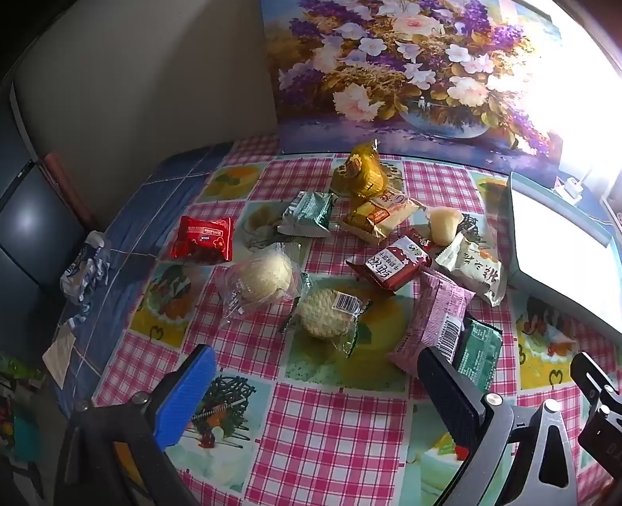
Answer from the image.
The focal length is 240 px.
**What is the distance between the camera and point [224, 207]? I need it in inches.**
15.0 inches.

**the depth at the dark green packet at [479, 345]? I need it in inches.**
6.5 inches.

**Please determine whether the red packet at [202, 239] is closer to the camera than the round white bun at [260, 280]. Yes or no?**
No.

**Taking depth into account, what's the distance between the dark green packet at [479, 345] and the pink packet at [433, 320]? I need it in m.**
0.054 metres.

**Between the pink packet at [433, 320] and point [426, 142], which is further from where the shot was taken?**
Point [426, 142].

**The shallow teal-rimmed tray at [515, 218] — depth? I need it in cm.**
23.5 centimetres.

